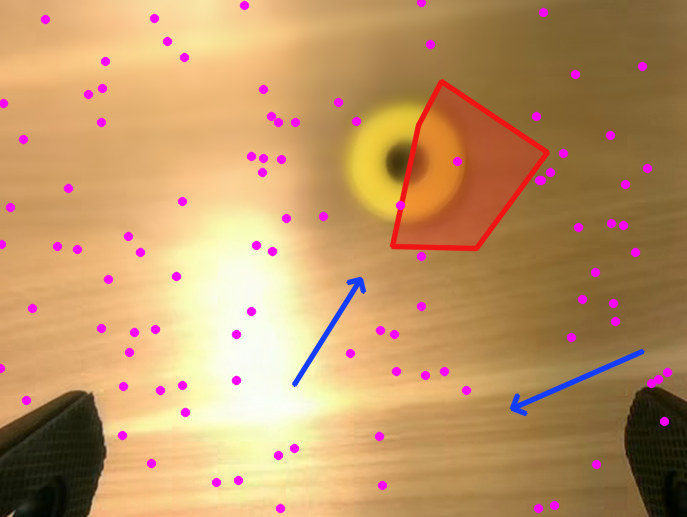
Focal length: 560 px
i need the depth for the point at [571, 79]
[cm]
approx. 22.4 cm
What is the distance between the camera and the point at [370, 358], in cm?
approx. 25.1 cm
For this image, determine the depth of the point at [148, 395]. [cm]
approx. 25.8 cm
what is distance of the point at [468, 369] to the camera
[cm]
approx. 25.2 cm
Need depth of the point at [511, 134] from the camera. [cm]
approx. 22.9 cm
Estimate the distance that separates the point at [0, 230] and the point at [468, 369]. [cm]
approx. 21.4 cm
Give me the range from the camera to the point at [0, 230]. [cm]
approx. 24.2 cm
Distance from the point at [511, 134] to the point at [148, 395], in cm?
approx. 19.7 cm
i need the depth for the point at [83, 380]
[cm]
approx. 25.7 cm
